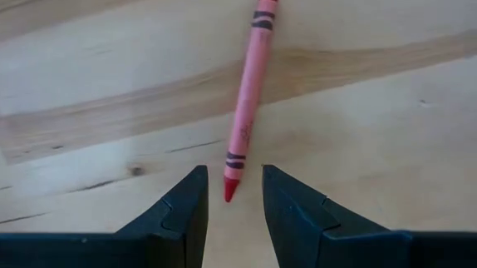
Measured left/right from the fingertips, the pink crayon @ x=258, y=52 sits 9 millimetres right.
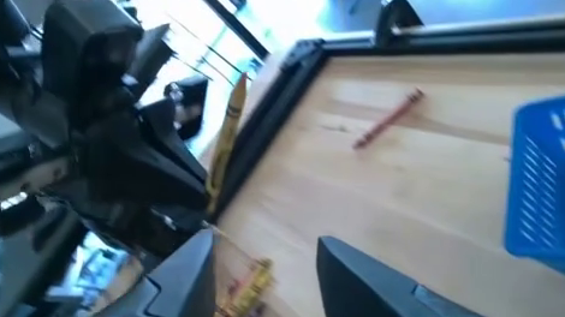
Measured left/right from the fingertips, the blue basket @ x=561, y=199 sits 214 millimetres right.
